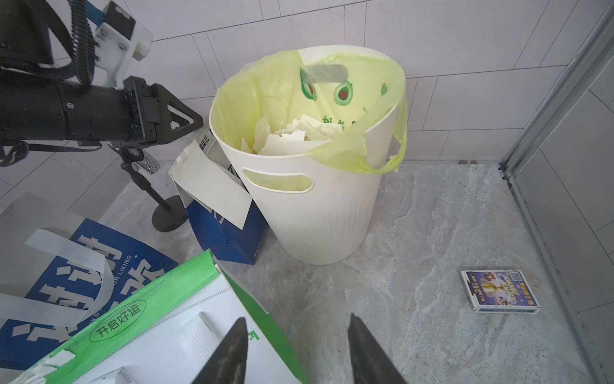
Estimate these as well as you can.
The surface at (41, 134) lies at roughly 21.5 cm from the camera.
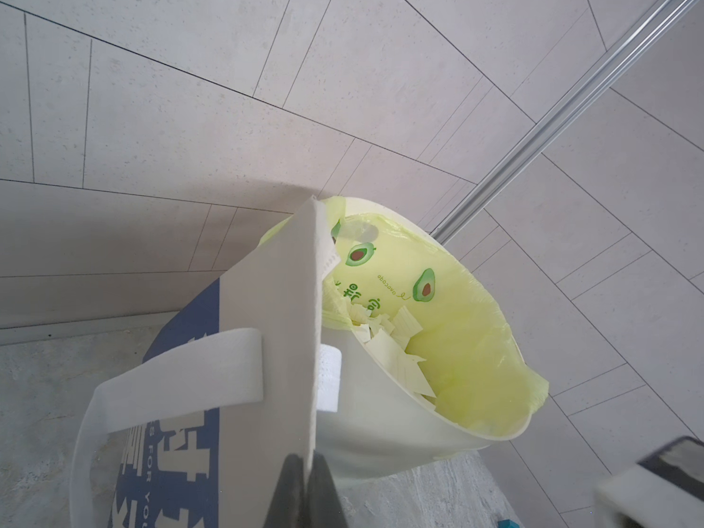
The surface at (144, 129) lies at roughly 27.7 cm from the camera.
